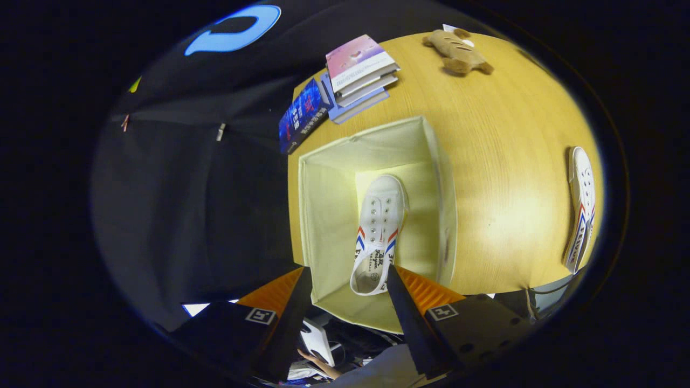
[request] How far is the box @ x=329, y=215 from me, looking through this camera? In m, please. Leave out the unit.
[reply] 0.310
[request] How far is pixel x=324, y=183 from me, looking through this camera? In m, please. Leave out the unit.
[reply] 0.305
[request] How far is pixel x=470, y=254 from me, looking through this camera? In m, please. Leave out the unit.
[reply] 0.249
[request] How far is pixel x=257, y=152 from me, looking through this camera? In m, please. Leave out the unit.
[reply] 0.890
[request] How far is pixel x=307, y=94 from me, looking through this camera? In m, please. Leave out the unit.
[reply] 0.441
[request] How far is pixel x=481, y=172 from me, looking through this camera? In m, please. Leave out the unit.
[reply] 0.238
[request] Camera distance of pixel x=407, y=137? In m, please. Leave out the unit.
[reply] 0.195
[request] What's the distance from my viewpoint to pixel x=455, y=137? In m, please. Leave out the unit.
[reply] 0.264
